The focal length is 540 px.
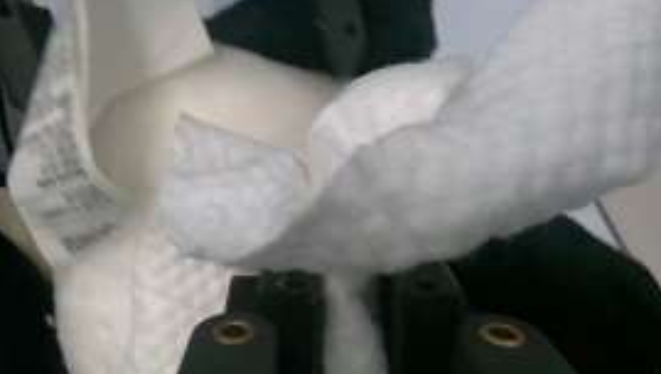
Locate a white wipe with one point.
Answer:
[500, 143]

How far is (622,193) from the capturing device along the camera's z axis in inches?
12.80

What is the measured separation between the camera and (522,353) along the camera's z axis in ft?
0.219

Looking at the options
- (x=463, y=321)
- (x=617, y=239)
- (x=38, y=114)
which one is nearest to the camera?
(x=463, y=321)

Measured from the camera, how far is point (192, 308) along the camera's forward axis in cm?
9.3

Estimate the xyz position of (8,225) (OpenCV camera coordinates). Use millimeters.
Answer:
(-270, 32, 424)

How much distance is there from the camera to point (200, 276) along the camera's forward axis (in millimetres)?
94

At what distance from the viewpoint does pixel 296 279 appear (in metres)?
0.082

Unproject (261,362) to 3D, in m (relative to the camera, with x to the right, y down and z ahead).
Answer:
(-0.008, 0.021, 0.063)

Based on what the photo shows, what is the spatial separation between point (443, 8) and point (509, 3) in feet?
0.178

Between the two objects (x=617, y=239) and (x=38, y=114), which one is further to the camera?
(x=617, y=239)

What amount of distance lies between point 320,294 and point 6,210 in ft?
1.455

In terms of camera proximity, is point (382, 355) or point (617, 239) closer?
point (382, 355)

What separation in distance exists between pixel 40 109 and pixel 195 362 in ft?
0.224

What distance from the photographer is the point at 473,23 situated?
43.7 cm

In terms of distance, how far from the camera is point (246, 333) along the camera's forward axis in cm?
7.0

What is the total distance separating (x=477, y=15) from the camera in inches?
17.41

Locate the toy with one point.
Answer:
(168,121)

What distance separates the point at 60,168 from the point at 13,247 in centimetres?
37.7
